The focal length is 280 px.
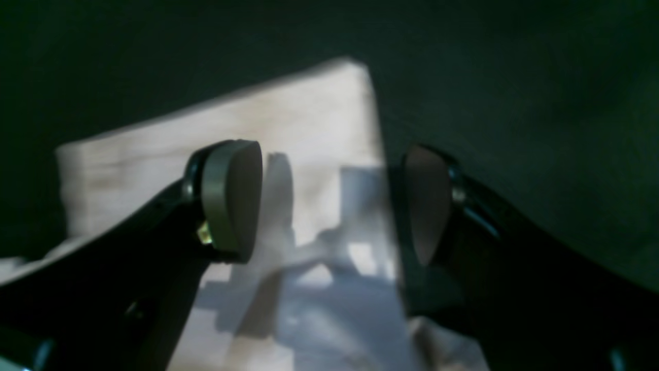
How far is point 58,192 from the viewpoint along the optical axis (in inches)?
6.76

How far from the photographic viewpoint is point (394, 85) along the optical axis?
139 mm

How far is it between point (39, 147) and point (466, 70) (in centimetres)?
24.7

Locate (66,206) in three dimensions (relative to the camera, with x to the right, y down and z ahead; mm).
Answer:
(-162, 13, 172)

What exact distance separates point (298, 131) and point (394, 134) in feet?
0.16

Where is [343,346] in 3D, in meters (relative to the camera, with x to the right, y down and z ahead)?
(0.008, 0.090, 0.158)

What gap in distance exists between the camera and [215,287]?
16.5 cm

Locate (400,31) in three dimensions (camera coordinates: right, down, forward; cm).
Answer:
(3.4, -7.5, 13.7)

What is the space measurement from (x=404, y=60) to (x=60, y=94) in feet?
0.65

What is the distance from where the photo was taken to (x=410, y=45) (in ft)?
0.45

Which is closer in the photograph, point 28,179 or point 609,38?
point 609,38

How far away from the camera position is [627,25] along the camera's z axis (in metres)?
0.12

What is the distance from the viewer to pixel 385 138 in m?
0.14

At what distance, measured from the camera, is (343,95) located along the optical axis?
0.467 ft

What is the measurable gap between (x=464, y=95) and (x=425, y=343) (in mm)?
131

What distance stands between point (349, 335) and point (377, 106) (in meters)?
0.12

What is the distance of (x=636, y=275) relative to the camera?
13.5 cm

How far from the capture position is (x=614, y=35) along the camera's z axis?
0.408ft
